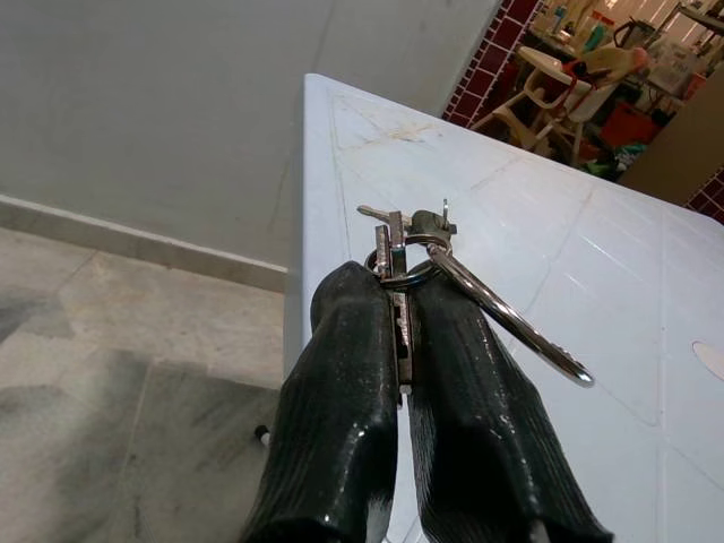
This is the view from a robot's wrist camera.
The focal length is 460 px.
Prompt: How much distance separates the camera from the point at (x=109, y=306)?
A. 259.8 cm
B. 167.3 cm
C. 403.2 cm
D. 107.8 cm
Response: D

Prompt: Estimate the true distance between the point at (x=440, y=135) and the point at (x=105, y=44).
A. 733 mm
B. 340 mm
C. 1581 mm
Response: A

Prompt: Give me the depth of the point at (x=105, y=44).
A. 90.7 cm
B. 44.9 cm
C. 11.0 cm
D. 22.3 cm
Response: A

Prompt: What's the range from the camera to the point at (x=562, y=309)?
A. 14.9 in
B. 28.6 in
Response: A

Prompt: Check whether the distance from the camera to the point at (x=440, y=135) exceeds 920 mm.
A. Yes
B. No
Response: B

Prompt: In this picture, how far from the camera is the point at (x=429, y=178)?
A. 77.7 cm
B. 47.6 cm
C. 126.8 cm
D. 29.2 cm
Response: B

